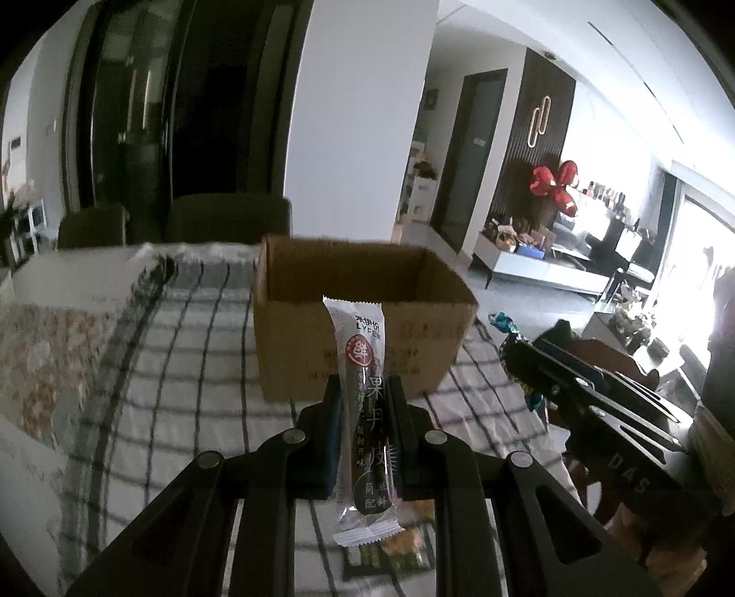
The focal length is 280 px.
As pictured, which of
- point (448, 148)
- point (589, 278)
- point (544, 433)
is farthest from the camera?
point (448, 148)

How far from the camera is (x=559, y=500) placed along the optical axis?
0.05 meters

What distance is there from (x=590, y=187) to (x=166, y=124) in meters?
3.60

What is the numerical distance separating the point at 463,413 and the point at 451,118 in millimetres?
3641

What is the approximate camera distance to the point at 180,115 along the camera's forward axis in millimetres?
986

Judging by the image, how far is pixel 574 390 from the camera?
3.67 inches

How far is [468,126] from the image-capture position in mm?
2613

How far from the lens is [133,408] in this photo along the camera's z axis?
25.0 centimetres

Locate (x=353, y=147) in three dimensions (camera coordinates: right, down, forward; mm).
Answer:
(-54, -782, 1180)

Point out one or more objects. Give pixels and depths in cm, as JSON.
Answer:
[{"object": "long white snack bar wrapper", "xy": [365, 413], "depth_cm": 10.8}, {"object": "checked tablecloth", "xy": [193, 367], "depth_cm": 32.9}, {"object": "open cardboard box", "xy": [298, 344], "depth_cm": 25.9}]

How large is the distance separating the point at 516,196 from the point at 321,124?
1.94 m

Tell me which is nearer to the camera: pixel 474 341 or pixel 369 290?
pixel 369 290

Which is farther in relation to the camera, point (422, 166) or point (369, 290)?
point (422, 166)

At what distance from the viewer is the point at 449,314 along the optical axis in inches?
10.93

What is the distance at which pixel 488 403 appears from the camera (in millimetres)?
363

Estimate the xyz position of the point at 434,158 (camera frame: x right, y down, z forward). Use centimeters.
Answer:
(93.6, -205.5, 330.0)

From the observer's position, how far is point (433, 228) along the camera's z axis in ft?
11.29

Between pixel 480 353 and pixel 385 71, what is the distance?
129.7 cm
